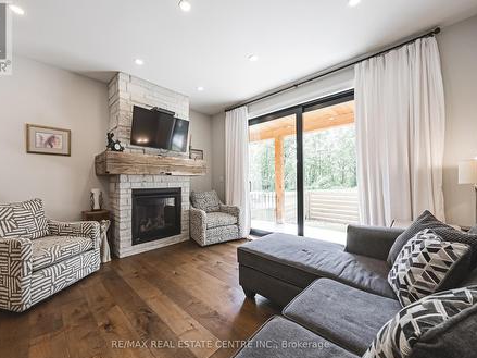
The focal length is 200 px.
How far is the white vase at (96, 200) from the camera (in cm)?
304.7
